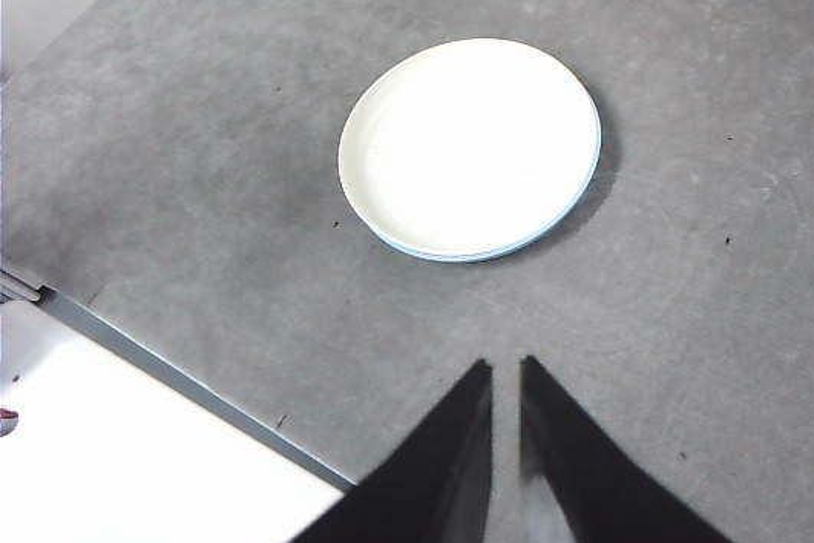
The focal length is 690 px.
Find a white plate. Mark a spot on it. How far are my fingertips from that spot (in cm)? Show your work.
Where the fingertips would meet: pixel (508, 381), depth ≈ 12.3 cm
White plate: pixel (468, 152), depth ≈ 54.4 cm
Forward = object depth − fingertip depth = 54.4 − 12.3 = 42.1 cm
Right of the fingertips ≈ -2.8 cm
Down from the fingertips ≈ -7.9 cm
Distance = √(forward² + right² + down²) = √(42.1² + (-2.8)² + (-7.9)²) = 42.9 cm
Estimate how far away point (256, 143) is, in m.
0.62
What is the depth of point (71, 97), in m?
0.72
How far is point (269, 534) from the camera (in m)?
0.44
